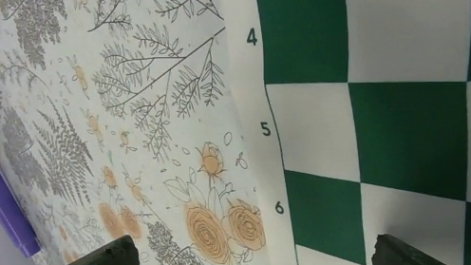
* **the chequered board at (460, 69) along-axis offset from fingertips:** 1.4 centimetres
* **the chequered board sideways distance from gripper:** Right by 5.5 centimetres
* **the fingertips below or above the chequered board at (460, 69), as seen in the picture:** Below
